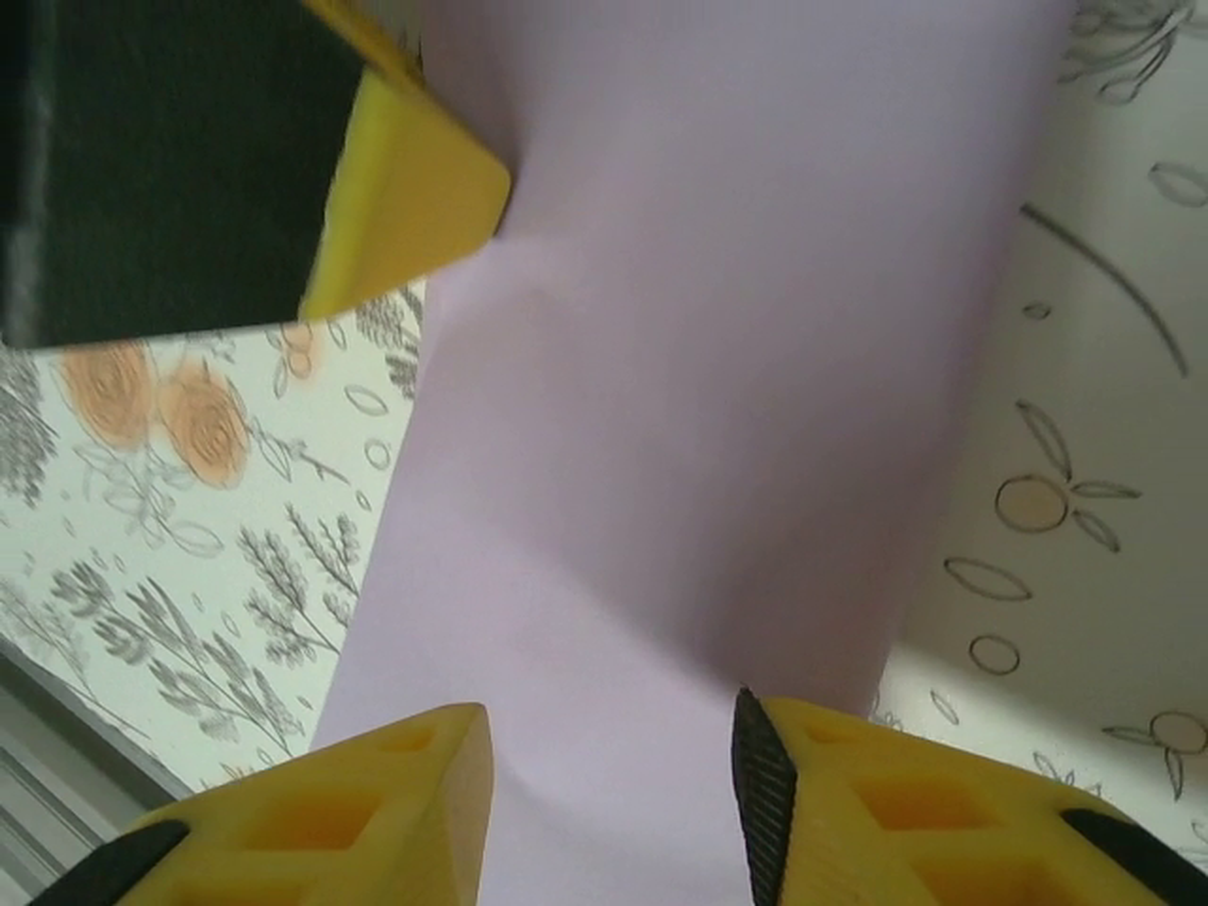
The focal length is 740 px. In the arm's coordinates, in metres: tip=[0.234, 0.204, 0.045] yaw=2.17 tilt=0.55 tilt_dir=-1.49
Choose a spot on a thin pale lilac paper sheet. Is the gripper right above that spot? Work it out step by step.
Thin pale lilac paper sheet: pixel (669, 489)
Where the gripper would land: (706, 639)
Gap right in the image ≈ -0.006 m
Gap up in the image ≈ 0.025 m
Image right, in the arm's axes = (cos(yaw), sin(yaw)) = (cos(2.17), sin(2.17)) = (-0.564, 0.826)
Image up, in the arm's axes = (-sin(yaw), cos(yaw)) = (-0.826, -0.564)
Move = gap right * image right + gap up * image up = -0.006 * (-0.564, 0.826) + 0.025 * (-0.826, -0.564) = (-0.017, -0.019) m
Target = tip + move = (0.234, 0.204) + (-0.017, -0.019) = (0.217, 0.185) m
Distance to move = sqrt((-0.017)^2 + (-0.019)^2) = 0.025 m
Lined up (within 0.02 m)? 0.025 >= 0.02, so no
